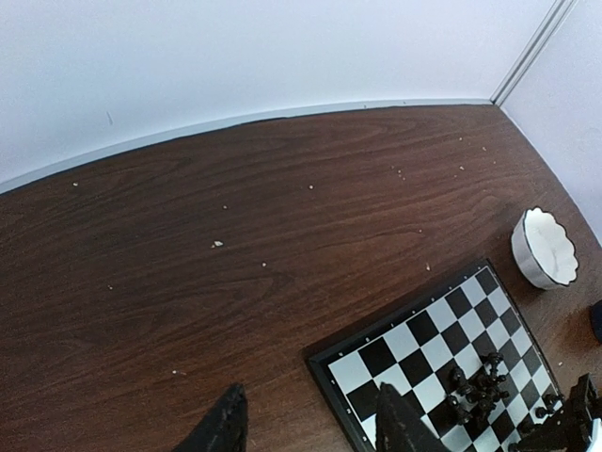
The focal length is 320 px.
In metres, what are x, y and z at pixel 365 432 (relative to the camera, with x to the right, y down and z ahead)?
(0.052, 0.182, 0.252)

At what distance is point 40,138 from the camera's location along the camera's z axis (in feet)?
0.998

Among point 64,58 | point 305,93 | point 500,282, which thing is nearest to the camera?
point 64,58

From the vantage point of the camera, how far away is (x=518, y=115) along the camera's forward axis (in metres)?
0.659

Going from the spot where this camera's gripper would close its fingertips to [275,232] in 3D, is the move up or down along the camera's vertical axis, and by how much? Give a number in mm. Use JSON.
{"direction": "up", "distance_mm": 57}

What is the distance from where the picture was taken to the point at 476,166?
50.7 centimetres

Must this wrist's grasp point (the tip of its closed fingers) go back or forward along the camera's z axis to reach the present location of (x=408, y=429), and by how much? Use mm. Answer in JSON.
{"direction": "back", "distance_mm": 28}

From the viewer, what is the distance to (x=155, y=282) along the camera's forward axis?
11.69 inches

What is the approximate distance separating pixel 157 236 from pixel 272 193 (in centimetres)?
14.5

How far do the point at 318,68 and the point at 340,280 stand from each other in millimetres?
318

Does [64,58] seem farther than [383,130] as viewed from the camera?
No

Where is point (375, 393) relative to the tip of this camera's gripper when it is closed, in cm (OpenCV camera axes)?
(6.2, 9.7, 17.9)

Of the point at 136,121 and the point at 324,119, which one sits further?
the point at 324,119

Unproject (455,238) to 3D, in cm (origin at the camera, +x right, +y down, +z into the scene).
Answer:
(20.3, 0.4, 40.9)

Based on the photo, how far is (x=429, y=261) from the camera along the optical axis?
380mm

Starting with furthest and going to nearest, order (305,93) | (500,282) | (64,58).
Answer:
(305,93) > (500,282) > (64,58)

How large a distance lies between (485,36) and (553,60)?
23.5 centimetres

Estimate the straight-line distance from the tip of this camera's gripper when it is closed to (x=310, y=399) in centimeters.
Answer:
20.7

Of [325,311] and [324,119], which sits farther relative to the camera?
[324,119]

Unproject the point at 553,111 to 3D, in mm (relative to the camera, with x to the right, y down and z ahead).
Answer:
(595, -302, 575)

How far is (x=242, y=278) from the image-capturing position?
1.050 feet

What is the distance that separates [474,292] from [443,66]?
1.488ft

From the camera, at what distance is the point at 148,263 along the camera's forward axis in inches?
11.97

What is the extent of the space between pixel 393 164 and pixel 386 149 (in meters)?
0.031

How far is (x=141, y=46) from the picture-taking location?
0.955ft

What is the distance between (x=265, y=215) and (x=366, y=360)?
7.64 inches

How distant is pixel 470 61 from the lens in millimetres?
553
